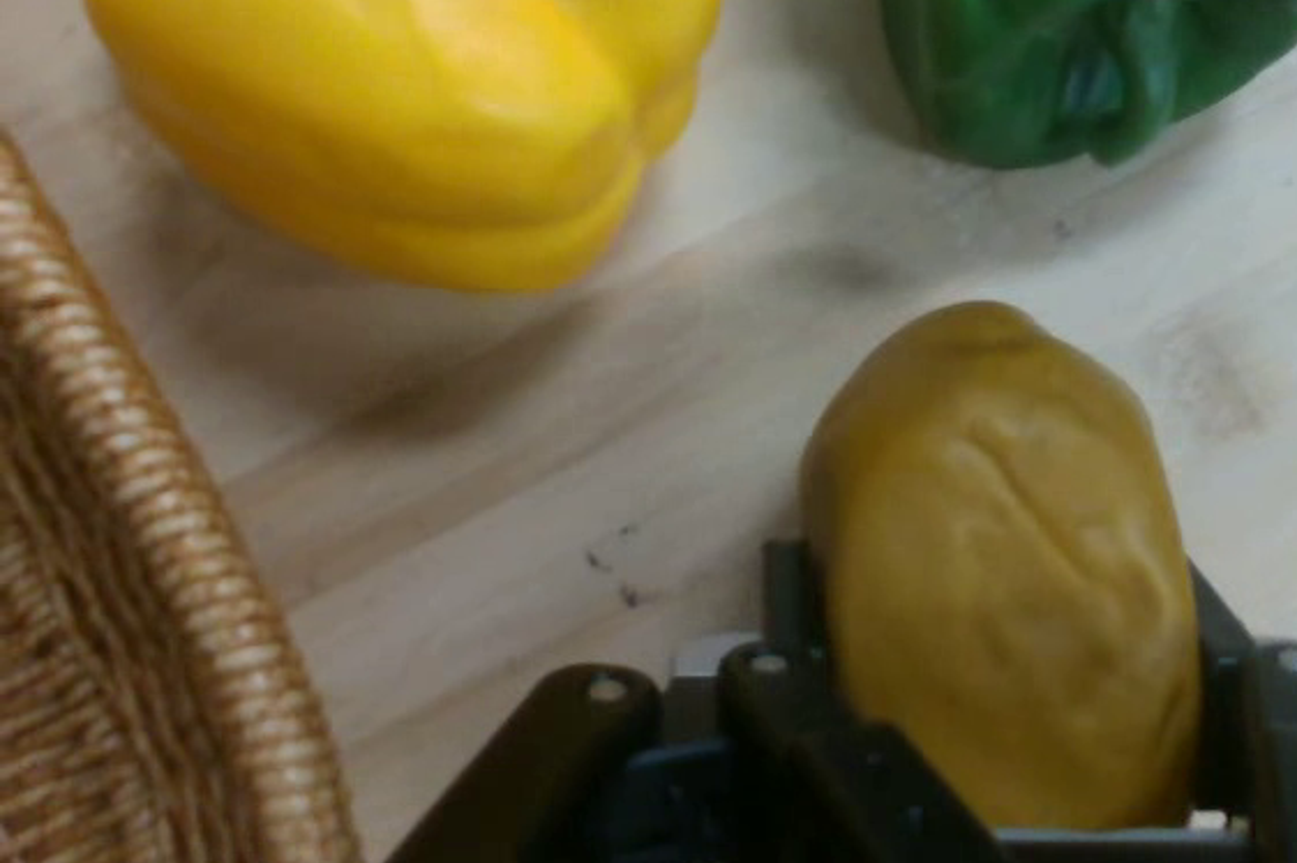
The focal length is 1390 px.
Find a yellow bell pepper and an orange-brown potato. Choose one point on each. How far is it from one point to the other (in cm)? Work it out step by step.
Yellow bell pepper: pixel (407, 28), depth ≈ 17.0 cm
Orange-brown potato: pixel (1005, 545), depth ≈ 15.3 cm
Gap across the image ≈ 9.2 cm
Depth gap = 17.0 - 15.3 = 1.7 cm
Distance = sqrt(gap across the image^2 + depth gap^2) = sqrt(9.2^2 + 1.7^2) = 9.4 cm
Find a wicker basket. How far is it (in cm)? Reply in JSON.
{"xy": [118, 686], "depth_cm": 21.5}
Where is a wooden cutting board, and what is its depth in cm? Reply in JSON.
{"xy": [693, 434], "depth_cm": 22.9}
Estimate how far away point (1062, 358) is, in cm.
17.4
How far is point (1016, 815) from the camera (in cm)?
14.4
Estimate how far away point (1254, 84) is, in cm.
23.5
